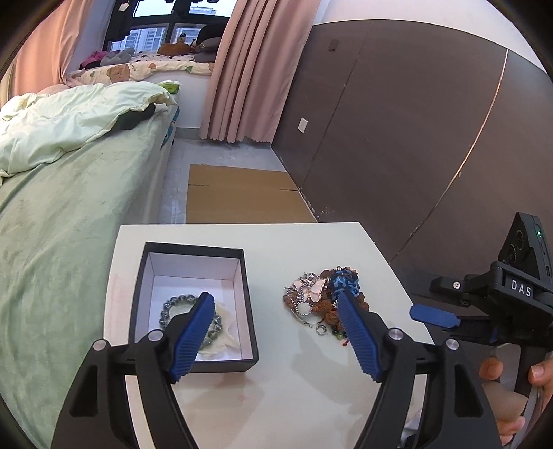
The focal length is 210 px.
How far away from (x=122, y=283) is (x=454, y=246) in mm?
783

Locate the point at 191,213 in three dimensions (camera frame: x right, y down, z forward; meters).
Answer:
(-0.403, -0.110, 0.953)

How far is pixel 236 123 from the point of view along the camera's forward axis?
1420 mm

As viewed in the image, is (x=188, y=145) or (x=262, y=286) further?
(x=188, y=145)

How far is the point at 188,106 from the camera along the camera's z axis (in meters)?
1.316

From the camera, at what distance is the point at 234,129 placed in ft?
4.774

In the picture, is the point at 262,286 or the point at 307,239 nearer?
the point at 262,286

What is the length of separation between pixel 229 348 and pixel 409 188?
0.744 meters

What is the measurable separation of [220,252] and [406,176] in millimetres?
722

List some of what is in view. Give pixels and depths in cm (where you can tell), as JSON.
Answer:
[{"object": "counter", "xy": [283, 238], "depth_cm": 33.8}, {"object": "bed", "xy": [68, 214]}, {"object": "black box", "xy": [172, 280], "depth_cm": 22.7}]

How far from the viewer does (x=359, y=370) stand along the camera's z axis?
0.209 m

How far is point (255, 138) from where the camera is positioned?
5.301 ft

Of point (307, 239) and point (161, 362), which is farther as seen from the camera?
point (307, 239)

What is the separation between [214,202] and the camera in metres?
1.047

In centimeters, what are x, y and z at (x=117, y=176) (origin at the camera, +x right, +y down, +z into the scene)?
(-32.9, -12.5, 33.5)

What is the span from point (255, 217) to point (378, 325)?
99.4 cm

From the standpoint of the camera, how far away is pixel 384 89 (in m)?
0.658

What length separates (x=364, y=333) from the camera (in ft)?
0.251
